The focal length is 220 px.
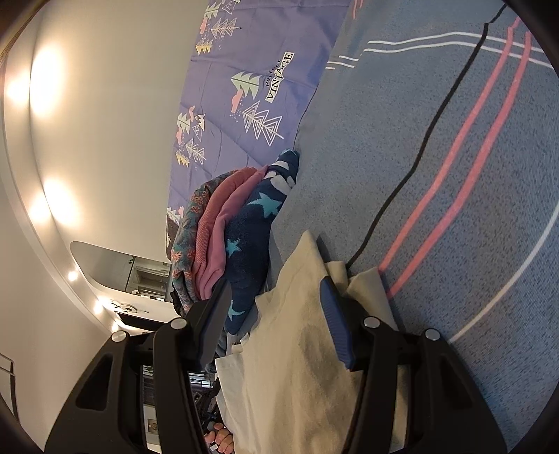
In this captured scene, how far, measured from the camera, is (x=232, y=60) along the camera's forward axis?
1.913ft

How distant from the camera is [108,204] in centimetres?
127.6

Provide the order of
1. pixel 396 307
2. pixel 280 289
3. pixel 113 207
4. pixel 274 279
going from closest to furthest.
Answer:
pixel 396 307 → pixel 280 289 → pixel 274 279 → pixel 113 207

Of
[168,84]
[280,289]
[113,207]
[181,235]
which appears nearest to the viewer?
[280,289]

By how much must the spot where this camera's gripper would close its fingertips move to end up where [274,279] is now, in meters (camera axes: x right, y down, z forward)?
(-0.004, 0.020, 0.101)

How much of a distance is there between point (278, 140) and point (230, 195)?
261 millimetres

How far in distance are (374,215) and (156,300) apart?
325.7 centimetres

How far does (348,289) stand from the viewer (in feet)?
0.341

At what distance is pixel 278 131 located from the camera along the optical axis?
0.519 m

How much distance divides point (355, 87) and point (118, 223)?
6.150ft

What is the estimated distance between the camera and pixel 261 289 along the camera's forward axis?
0.266m

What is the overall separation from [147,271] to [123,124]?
3.452 meters

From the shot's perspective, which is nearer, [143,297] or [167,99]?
[167,99]

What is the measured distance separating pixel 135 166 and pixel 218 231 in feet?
4.038

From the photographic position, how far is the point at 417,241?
3.15 inches

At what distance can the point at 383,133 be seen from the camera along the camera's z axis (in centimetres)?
11.6

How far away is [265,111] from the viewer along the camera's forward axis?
1.767 ft

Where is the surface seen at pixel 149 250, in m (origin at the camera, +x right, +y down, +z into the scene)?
(-1.138, 0.199, 1.670)

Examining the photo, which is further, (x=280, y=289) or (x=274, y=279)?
(x=274, y=279)

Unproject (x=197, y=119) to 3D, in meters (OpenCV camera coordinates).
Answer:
(-0.351, -0.481, 0.821)

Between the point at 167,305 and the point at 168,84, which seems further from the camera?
the point at 167,305

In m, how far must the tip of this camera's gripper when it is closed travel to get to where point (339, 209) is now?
0.067

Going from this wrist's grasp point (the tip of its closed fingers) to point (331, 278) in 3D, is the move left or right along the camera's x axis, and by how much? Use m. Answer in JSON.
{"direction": "right", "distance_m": 0.029}

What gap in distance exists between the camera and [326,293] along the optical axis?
0.108 metres

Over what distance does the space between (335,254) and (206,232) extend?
7.77 inches

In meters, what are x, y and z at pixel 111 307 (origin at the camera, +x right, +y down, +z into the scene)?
(-2.811, 1.355, 2.675)

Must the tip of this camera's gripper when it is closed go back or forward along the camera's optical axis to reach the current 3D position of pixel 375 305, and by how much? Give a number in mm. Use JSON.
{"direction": "back", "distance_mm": 42}
